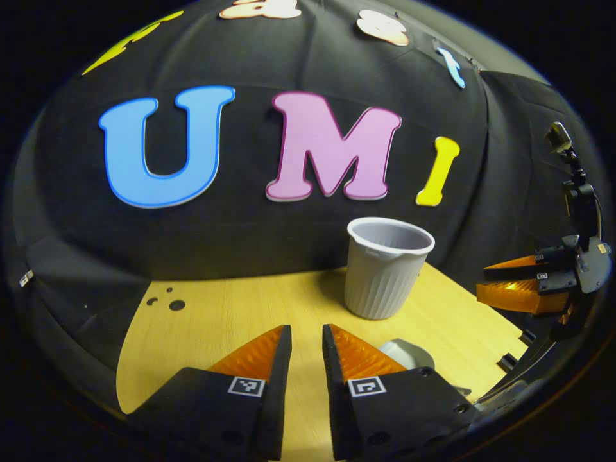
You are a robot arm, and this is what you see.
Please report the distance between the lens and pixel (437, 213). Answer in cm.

roughly 54 cm

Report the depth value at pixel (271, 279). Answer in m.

roughly 0.53 m

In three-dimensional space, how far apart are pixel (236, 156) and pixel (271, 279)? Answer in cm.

roughly 36 cm

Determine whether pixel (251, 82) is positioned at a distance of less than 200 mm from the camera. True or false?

false

